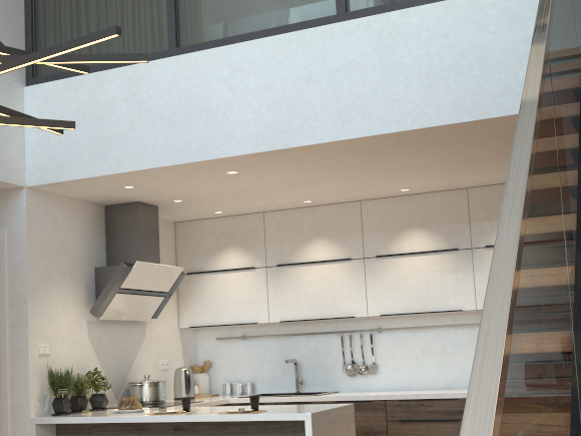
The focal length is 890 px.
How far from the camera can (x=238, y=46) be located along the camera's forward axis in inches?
216

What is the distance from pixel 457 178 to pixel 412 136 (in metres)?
1.49

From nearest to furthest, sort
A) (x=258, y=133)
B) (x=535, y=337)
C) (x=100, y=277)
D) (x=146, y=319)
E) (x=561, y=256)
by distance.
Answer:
(x=535, y=337), (x=561, y=256), (x=258, y=133), (x=100, y=277), (x=146, y=319)

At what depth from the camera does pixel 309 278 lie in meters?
7.36

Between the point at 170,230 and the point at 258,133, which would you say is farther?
the point at 170,230

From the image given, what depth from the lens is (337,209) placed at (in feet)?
24.1

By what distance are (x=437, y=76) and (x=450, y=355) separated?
291 cm

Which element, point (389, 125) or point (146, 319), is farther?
point (146, 319)

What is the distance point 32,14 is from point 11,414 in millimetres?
2756

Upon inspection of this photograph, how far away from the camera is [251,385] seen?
25.2ft

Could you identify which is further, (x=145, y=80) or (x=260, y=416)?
(x=145, y=80)

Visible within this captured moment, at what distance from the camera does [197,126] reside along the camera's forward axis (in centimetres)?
553

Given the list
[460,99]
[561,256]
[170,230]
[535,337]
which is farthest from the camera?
[170,230]

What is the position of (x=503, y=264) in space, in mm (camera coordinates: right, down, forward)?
(217, 47, 919)

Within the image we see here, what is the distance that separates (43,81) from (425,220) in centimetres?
308

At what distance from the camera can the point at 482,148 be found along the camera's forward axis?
5617 mm

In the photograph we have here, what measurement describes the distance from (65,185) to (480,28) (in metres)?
2.90

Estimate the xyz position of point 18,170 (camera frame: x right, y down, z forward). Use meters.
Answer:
(-1.83, -0.32, 5.93)

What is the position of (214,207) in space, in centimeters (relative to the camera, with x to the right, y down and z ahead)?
(-62, -8, 725)

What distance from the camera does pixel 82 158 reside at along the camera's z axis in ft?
19.1

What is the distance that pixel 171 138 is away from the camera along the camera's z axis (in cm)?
559

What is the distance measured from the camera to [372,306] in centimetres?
713

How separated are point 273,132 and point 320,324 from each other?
2.71 metres
